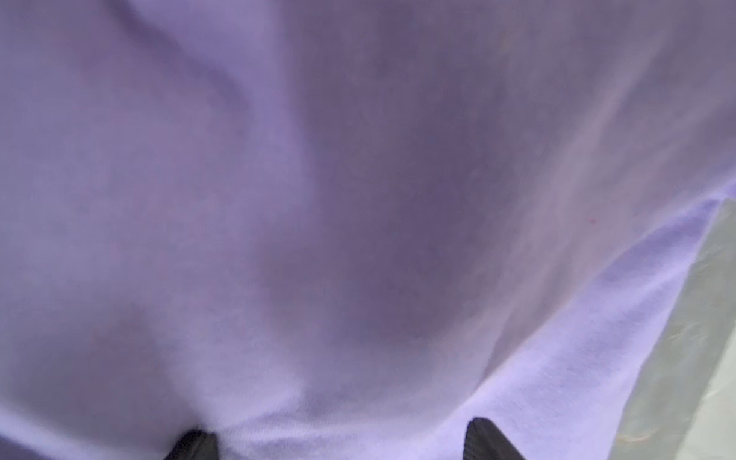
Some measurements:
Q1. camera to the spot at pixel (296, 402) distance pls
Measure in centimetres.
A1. The spot at pixel (296, 402) sits about 9.7 cm away.

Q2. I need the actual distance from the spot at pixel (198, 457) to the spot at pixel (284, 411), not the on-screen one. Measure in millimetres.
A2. Best guess: 21 mm.

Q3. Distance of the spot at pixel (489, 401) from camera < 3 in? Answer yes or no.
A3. No

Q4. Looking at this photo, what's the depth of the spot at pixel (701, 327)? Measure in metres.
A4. It's about 0.243 m away.

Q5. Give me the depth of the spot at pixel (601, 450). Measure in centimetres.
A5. I'd estimate 18.3 cm.

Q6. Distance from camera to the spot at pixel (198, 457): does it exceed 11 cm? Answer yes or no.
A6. No

